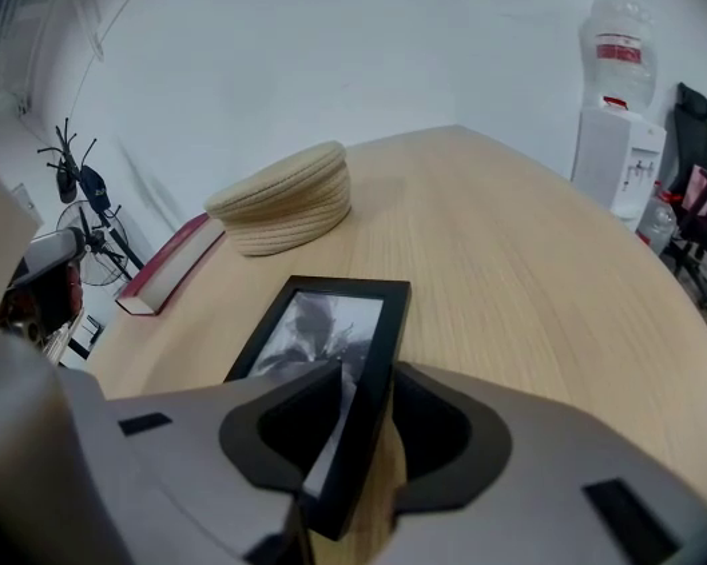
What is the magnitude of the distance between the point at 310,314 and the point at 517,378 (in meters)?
0.142

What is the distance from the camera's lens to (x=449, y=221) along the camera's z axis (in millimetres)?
196

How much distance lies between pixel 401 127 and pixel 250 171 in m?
0.734

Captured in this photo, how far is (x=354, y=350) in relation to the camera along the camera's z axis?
0.132 meters

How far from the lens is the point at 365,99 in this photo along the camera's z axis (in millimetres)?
579

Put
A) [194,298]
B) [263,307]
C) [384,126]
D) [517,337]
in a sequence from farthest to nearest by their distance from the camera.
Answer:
[384,126]
[194,298]
[263,307]
[517,337]

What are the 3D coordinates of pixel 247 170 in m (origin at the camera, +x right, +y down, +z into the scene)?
(-0.532, -0.543, 0.848)

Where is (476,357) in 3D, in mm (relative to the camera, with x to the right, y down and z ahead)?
(71, 45, 104)

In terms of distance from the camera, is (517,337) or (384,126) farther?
(384,126)

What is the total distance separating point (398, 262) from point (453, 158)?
314 millimetres

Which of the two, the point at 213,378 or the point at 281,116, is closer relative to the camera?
the point at 213,378

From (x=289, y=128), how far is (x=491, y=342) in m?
0.968

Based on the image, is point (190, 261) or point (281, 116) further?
point (281, 116)

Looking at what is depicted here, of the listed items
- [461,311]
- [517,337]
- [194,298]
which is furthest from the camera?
[194,298]

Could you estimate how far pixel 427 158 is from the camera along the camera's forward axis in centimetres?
36.3

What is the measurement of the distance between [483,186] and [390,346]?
0.835ft

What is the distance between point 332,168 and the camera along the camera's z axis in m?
0.205

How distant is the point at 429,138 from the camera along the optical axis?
496mm

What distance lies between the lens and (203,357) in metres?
0.169

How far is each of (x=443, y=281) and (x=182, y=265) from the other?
1.390 feet

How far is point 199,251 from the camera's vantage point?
1.151ft

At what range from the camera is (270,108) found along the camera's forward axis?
631 millimetres

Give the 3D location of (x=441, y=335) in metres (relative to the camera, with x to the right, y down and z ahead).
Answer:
(0.056, 0.035, 0.120)
